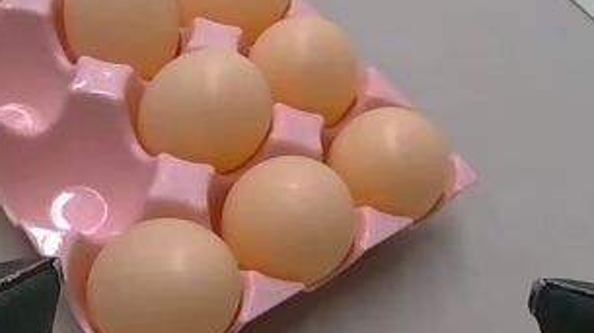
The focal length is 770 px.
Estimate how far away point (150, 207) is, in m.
0.224
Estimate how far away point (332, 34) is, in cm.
26.7
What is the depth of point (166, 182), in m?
0.226
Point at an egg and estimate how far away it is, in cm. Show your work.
Pixel: (162, 283)
Opposite edges: (86, 289), (240, 289)
Span in pixels = 240 - 86 = 154 px
Real span ≈ 4.1 cm
Depth = focal length · real span / span in pixels = 770 · 4.1 / 154 = 20.5 cm
